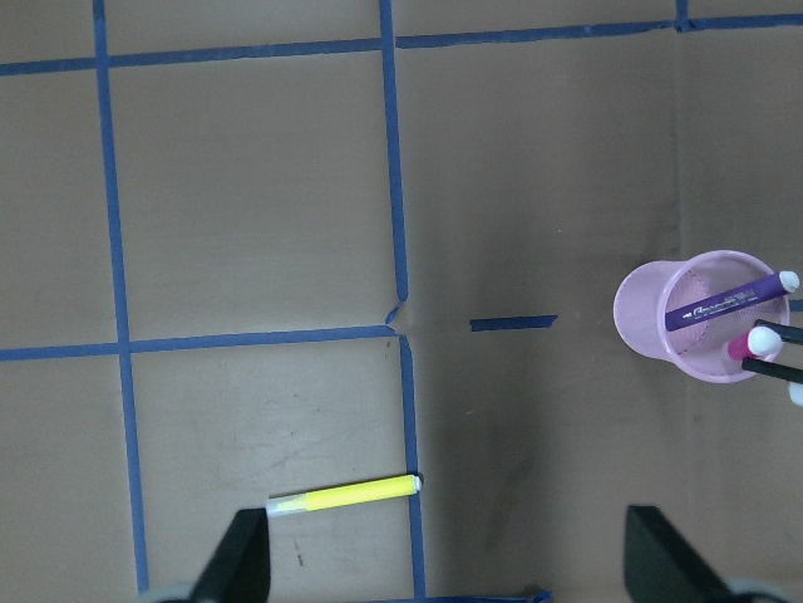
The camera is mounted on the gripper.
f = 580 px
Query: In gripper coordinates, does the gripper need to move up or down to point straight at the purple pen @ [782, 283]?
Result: up
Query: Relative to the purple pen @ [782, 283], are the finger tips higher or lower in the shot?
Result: lower
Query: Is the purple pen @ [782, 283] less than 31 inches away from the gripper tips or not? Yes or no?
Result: yes
